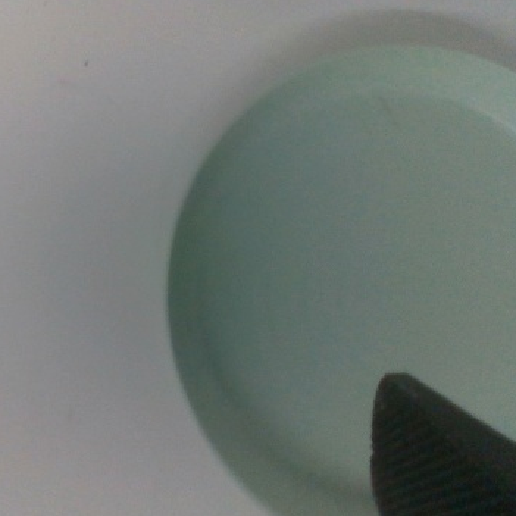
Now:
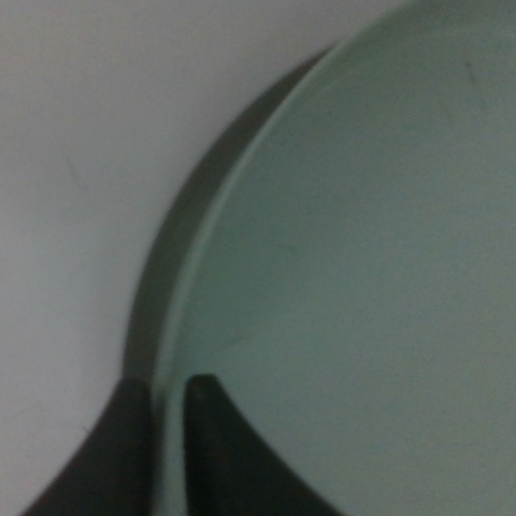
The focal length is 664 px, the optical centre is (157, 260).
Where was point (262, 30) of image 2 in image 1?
out of view
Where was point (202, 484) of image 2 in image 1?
on the gripper
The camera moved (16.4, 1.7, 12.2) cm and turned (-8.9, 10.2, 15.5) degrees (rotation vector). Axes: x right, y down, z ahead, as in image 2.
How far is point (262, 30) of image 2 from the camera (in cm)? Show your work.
Same point in image 1: out of view, so can't triangulate
Depth by eye ≈ 17.6 cm
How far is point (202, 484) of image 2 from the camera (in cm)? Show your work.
Same point in image 1: it moves with the camera, so can't triangulate
Depth by eye ≈ 9.6 cm
